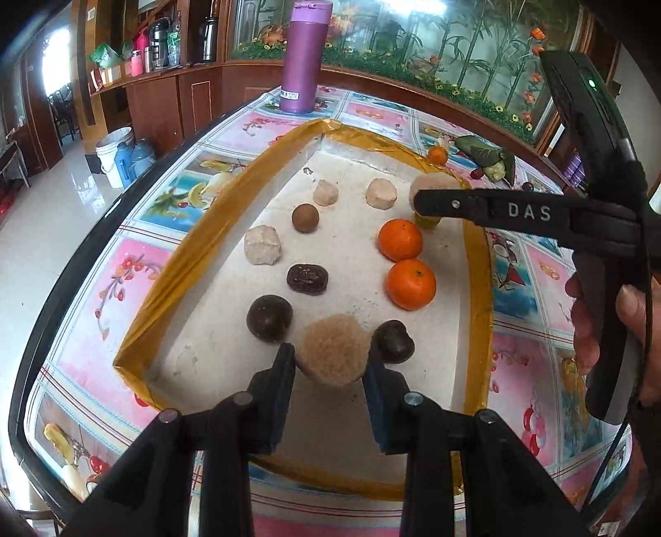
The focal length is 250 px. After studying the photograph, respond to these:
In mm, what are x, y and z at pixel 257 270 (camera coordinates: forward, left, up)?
(172, 47, 10)

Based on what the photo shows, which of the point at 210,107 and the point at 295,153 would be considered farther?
the point at 210,107

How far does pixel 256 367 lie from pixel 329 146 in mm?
241

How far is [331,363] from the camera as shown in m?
0.095

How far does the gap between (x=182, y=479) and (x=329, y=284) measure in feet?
0.483

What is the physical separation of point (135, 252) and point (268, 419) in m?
0.180

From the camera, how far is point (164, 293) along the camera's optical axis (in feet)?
0.371

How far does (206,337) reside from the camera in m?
0.140

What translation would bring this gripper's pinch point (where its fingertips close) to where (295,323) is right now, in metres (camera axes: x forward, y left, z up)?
(0.026, 0.019, 0.011)

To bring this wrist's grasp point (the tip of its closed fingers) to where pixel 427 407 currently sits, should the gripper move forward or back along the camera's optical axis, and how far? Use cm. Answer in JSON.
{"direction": "back", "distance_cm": 6.1}

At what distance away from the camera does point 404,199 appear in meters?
0.249

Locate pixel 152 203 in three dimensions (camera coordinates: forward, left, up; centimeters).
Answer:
(19.3, 16.7, 7.8)

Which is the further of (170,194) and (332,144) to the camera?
(332,144)

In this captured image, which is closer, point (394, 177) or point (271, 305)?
point (271, 305)

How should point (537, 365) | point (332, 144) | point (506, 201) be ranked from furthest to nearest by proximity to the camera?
1. point (332, 144)
2. point (537, 365)
3. point (506, 201)

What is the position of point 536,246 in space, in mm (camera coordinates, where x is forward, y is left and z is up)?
(275, -308, 56)

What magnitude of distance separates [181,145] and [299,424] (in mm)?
329

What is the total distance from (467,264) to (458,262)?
1.4cm

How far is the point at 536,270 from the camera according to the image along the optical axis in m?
0.243

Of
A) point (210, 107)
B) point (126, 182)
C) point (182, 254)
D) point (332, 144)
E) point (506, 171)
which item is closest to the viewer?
point (182, 254)

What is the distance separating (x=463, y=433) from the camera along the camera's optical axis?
0.061m

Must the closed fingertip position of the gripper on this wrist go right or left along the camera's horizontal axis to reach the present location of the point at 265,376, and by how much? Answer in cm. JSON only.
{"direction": "left", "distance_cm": 2.2}

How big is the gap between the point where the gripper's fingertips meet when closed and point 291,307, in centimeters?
3.3

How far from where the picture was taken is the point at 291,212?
208 mm

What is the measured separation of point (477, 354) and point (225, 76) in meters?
1.497

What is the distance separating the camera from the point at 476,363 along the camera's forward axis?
136 millimetres

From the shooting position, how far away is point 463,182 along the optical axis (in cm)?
23.5
